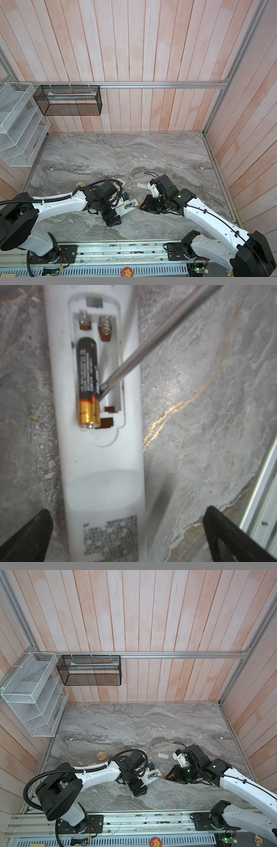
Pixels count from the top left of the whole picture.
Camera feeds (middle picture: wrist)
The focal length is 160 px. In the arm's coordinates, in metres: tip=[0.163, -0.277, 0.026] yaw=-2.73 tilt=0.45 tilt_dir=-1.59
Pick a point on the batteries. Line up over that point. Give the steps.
Batteries: at (88, 381)
Spot straight below the gripper: (125, 517)
Offset right in the image ~ -0.020 m
Offset up in the image ~ 0.073 m
Image right, in the arm's axes = (cos(yaw), sin(yaw)) = (cos(-2.73), sin(-2.73)) = (-0.916, -0.400)
Image up, in the arm's axes = (-sin(yaw), cos(yaw)) = (0.400, -0.916)
Move = offset right * image right + offset up * image up = -0.020 * (-0.916, -0.400) + 0.073 * (0.400, -0.916) = (0.048, -0.059) m
Goal = tip + move = (0.163, -0.277) + (0.048, -0.059) = (0.211, -0.336) m
Length of the move = sqrt(0.048**2 + (-0.059)**2) = 0.076 m
Lined up already (within 0.02 m)? 0.076 >= 0.02, so no
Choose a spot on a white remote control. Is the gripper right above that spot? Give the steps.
White remote control: at (102, 467)
Spot straight below the gripper: (125, 517)
Offset right in the image ~ -0.014 m
Offset up in the image ~ 0.031 m
Image right, in the arm's axes = (cos(yaw), sin(yaw)) = (cos(-2.73), sin(-2.73)) = (-0.916, -0.400)
Image up, in the arm's axes = (-sin(yaw), cos(yaw)) = (0.400, -0.916)
Move = offset right * image right + offset up * image up = -0.014 * (-0.916, -0.400) + 0.031 * (0.400, -0.916) = (0.025, -0.023) m
Goal = tip + move = (0.163, -0.277) + (0.025, -0.023) = (0.188, -0.300) m
Length of the move = sqrt(0.025**2 + (-0.023)**2) = 0.034 m
Lined up (within 0.02 m)? 0.034 >= 0.02, so no
